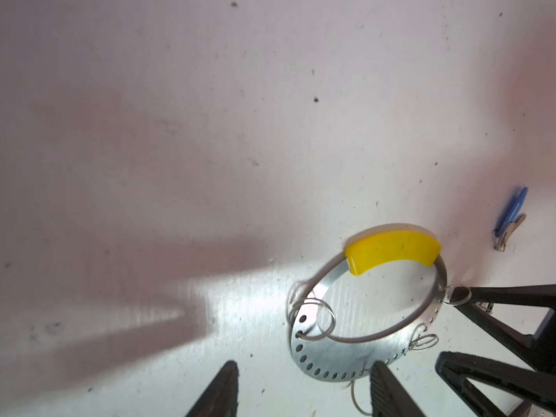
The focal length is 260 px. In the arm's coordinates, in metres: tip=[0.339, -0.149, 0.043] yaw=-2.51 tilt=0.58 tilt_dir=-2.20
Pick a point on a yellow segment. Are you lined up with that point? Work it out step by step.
Yellow segment: pixel (393, 248)
Spot straight below the gripper: (263, 328)
Gap right in the image ≈ 0.081 m
Gap up in the image ≈ 0.021 m
Image right, in the arm's axes = (cos(yaw), sin(yaw)) = (cos(-2.51), sin(-2.51)) = (-0.807, -0.590)
Image up, in the arm's axes = (-sin(yaw), cos(yaw)) = (0.590, -0.807)
Move = gap right × image right + gap up × image up = 0.081 × (-0.807, -0.590) + 0.021 × (0.590, -0.807) = (-0.053, -0.065) m
New position = tip + move = (0.339, -0.149) + (-0.053, -0.065) = (0.286, -0.214) m
Distance to move = √((-0.053)² + (-0.065)²) = 0.084 m
Lined up (within 0.02 m)? 0.084 ≥ 0.02, so no
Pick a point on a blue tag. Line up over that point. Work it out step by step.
Blue tag: pixel (511, 212)
Spot straight below the gripper: (263, 328)
Gap right in the image ≈ 0.228 m
Gap up in the image ≈ 0.024 m
Image right, in the arm's axes = (cos(yaw), sin(yaw)) = (cos(-2.51), sin(-2.51)) = (-0.807, -0.590)
Image up, in the arm's axes = (-sin(yaw), cos(yaw)) = (0.590, -0.807)
Move = gap right × image right + gap up × image up = 0.228 × (-0.807, -0.590) + 0.024 × (0.590, -0.807) = (-0.170, -0.154) m
New position = tip + move = (0.339, -0.149) + (-0.170, -0.154) = (0.169, -0.303) m
Distance to move = √((-0.170)² + (-0.154)²) = 0.229 m
Already lined up (within 0.02 m)? 0.229 ≥ 0.02, so no
